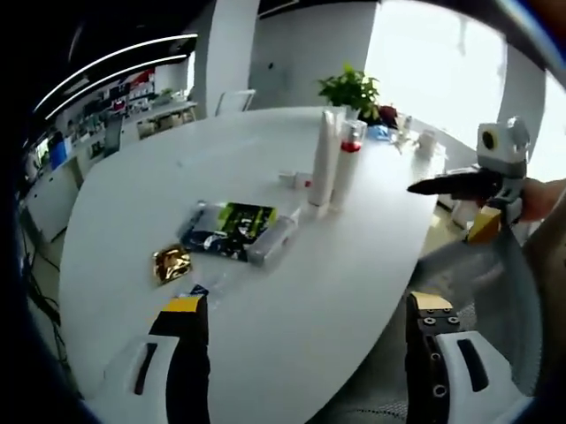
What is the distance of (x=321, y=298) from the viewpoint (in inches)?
8.51

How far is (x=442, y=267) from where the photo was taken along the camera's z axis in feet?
0.743

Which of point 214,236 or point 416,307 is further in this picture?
point 214,236

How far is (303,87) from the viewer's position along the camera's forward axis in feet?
7.467

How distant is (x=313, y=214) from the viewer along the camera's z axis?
336 mm

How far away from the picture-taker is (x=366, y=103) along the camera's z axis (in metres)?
0.831

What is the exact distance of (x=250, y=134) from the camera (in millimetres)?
656

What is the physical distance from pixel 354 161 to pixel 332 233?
12.4 centimetres

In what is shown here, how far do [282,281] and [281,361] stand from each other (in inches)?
4.08

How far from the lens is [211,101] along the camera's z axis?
2.030 m

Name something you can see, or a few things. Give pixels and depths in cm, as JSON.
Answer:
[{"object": "dark packet", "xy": [228, 230], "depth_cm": 27.9}, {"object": "potted plant", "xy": [352, 88], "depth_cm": 80.2}]

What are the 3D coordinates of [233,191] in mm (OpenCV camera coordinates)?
(-138, -53, 365)

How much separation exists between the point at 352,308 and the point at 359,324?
0.023 meters

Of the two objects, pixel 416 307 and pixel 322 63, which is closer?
pixel 416 307

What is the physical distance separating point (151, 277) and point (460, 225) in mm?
2306

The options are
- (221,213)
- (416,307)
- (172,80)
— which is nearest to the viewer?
(416,307)

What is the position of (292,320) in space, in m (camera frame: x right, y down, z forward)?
(-0.010, 0.118, 0.191)

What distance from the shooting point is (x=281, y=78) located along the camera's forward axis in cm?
234.0
